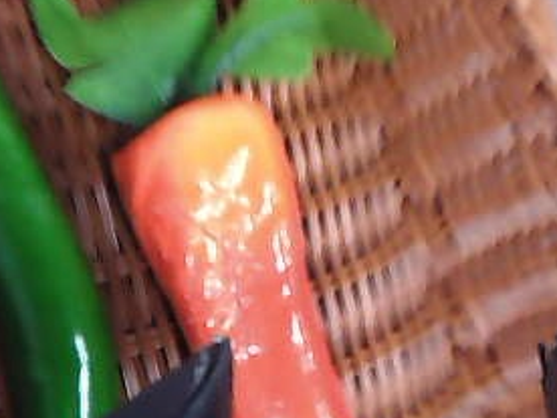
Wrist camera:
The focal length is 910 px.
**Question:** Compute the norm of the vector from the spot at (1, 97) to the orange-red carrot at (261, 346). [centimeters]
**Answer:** 7.9 cm

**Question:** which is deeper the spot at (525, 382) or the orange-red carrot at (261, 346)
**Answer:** the spot at (525, 382)

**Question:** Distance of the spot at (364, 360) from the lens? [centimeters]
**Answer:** 24.3 cm

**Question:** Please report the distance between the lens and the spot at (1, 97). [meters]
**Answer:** 0.209 m

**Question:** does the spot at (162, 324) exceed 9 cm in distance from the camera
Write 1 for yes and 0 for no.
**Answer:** 1

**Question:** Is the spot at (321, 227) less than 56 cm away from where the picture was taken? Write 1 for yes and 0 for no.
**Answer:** 1

